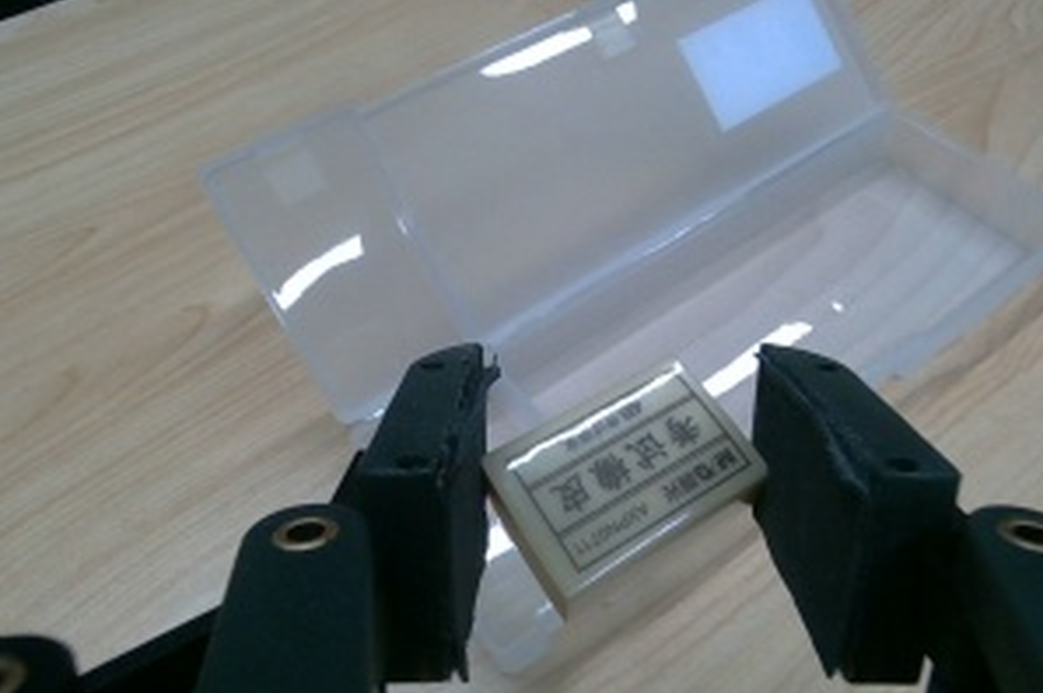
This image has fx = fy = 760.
Jaw opening for the small cream-coloured eraser (cm)? -> 1.9 centimeters
What is the maximum extent of the small cream-coloured eraser (cm)? -> 3.0 centimeters
